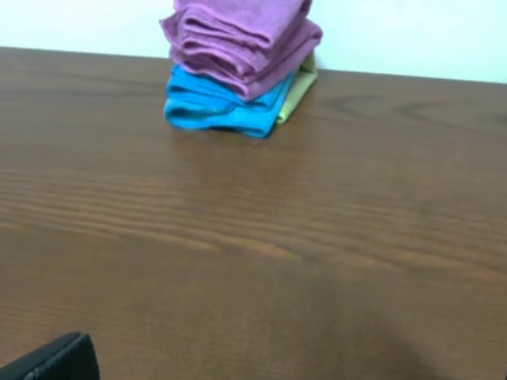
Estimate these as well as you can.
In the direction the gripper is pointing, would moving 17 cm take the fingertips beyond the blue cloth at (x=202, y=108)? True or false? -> False
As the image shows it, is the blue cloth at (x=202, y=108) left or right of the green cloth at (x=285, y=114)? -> Left
